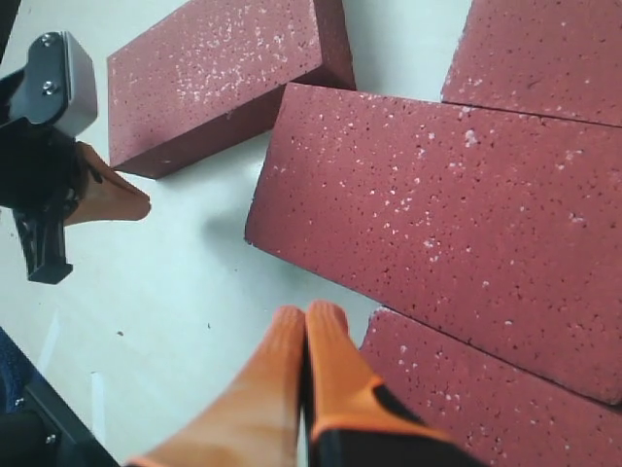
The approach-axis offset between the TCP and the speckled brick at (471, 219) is 129 mm.
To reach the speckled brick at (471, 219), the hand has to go right.
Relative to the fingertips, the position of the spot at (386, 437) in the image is lower.
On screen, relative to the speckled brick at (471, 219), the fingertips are lower.
